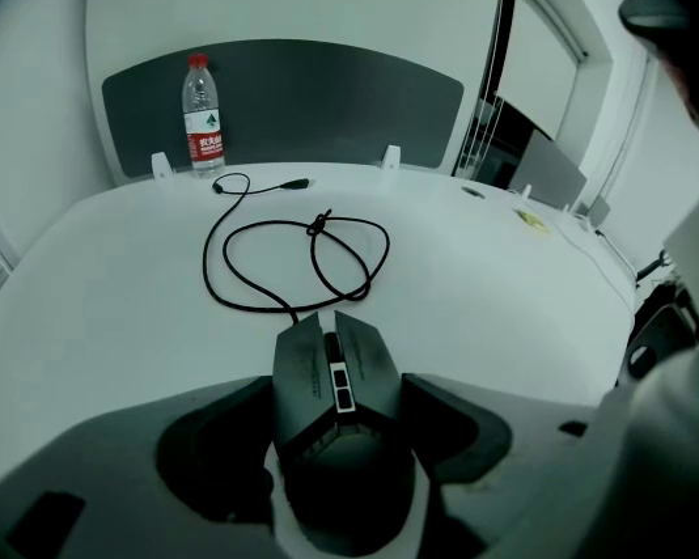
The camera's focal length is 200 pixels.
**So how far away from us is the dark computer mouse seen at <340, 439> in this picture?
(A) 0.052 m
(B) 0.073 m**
(B) 0.073 m

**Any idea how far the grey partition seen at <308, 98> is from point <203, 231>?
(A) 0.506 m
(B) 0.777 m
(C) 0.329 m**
(C) 0.329 m

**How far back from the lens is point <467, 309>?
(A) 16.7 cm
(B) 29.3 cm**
(A) 16.7 cm

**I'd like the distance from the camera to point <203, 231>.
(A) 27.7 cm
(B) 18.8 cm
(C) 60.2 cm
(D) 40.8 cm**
(B) 18.8 cm

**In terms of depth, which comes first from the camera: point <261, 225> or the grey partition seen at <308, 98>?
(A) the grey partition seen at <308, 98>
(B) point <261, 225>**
(B) point <261, 225>

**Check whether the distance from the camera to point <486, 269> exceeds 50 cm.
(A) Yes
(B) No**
(B) No

